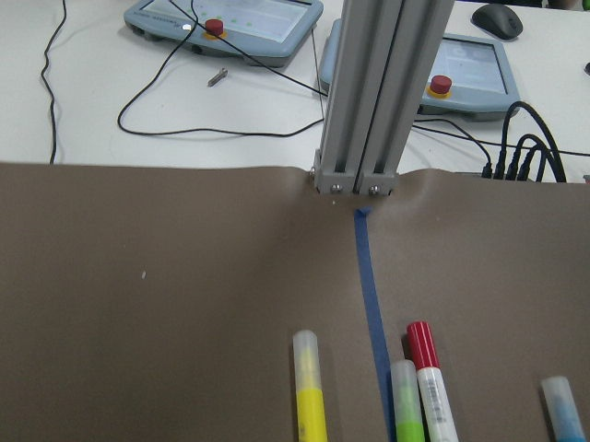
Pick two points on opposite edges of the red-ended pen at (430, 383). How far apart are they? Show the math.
True span ≈ 1.6 cm
Edge pixels: (419, 386), (443, 380)
Apparent span = √((443 − 419)² + (386 − 380)²) = 25 px
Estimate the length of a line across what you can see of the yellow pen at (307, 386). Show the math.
True span ≈ 1.5 cm
Edge pixels: (296, 387), (320, 385)
Apparent span = √((320 − 296)² + (387 − 385)²) = 24 px
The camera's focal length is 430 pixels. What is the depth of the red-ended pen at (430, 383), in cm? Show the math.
Distance = focal length × true span / apparent span = 430 × 1.6 / 25 = 27.5 cm
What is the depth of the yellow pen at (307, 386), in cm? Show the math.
Distance = focal length × true span / apparent span = 430 × 1.5 / 24 = 26.9 cm
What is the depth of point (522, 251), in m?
0.360
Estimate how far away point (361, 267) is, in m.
0.340
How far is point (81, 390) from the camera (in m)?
0.268
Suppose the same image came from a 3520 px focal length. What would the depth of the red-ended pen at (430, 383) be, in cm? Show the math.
Distance = focal length × true span / apparent span = 3520 × 1.6 / 25 = 225.3 cm
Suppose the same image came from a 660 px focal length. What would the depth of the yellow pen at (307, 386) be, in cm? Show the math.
Distance = focal length × true span / apparent span = 660 × 1.5 / 24 = 41.2 cm
